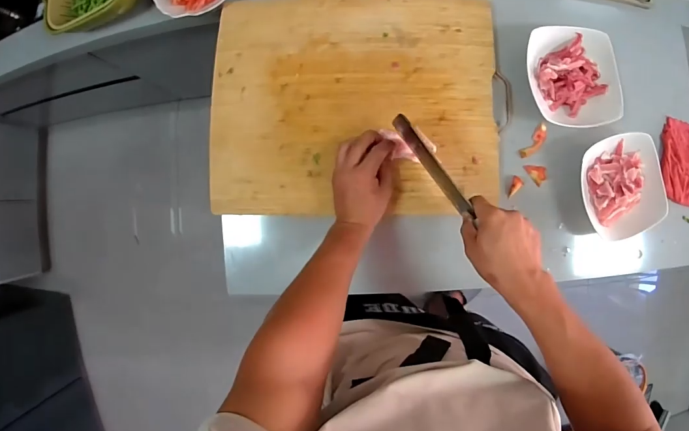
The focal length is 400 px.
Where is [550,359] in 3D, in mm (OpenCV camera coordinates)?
(219, 161, 377)

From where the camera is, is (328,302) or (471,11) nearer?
(328,302)

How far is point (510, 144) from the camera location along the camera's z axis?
1.941ft

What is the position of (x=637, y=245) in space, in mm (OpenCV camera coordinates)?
(1708, 191, 1898)

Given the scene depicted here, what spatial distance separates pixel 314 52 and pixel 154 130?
1.33 meters

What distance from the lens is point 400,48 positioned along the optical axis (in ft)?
1.90

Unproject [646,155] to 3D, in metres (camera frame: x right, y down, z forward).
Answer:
(0.501, -0.101, 0.528)

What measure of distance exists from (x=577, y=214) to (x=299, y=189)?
45.3 centimetres

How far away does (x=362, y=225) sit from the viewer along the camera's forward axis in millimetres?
533

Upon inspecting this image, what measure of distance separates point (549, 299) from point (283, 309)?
28.3 cm

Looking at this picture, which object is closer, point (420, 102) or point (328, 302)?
point (328, 302)

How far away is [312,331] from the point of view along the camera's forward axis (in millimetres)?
399

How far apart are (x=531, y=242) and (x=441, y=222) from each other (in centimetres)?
20.3

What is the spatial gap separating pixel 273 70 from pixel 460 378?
51.0cm

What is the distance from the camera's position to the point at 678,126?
21.67 inches

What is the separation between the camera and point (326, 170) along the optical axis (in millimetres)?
600

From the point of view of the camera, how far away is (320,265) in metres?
0.49

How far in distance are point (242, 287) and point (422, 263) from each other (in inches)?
11.84

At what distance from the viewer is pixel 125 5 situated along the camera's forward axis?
59.2 centimetres

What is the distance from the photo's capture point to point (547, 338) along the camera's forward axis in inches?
14.72

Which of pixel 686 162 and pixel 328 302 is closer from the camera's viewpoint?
pixel 328 302
